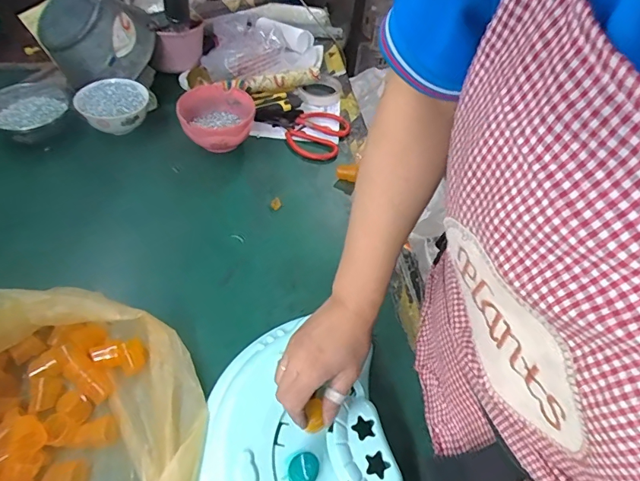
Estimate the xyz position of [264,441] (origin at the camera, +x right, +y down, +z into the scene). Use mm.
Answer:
(-54, 195, 423)

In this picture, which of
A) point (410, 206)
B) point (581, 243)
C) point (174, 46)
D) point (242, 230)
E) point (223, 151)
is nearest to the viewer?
point (581, 243)

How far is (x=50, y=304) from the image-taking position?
448mm

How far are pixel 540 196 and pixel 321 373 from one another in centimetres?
27.4

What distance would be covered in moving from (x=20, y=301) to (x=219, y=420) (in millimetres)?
231

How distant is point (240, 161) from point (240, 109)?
0.107m

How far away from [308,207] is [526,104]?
1.686 ft

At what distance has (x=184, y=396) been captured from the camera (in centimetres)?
46.3

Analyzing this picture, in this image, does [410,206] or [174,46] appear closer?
[410,206]

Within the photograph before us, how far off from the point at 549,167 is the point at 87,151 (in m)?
0.686

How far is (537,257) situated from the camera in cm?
18.1

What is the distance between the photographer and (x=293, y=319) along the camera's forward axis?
54.1 centimetres

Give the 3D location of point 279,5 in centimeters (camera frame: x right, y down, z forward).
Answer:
(-9.6, -55.6, 103.1)

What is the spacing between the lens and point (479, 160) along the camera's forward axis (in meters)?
0.207

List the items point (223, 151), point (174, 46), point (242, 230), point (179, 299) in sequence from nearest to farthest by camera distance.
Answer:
1. point (179, 299)
2. point (242, 230)
3. point (223, 151)
4. point (174, 46)

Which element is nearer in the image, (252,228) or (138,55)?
(252,228)

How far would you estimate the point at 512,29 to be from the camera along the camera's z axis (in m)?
0.195

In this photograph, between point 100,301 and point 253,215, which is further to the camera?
point 253,215

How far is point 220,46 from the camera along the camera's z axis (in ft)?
2.720

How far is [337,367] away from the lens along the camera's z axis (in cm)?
40.0

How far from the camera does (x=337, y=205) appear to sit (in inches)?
27.22

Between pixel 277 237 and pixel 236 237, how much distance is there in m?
0.061

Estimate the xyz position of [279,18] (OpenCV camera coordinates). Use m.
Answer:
(-0.095, -0.519, 1.019)
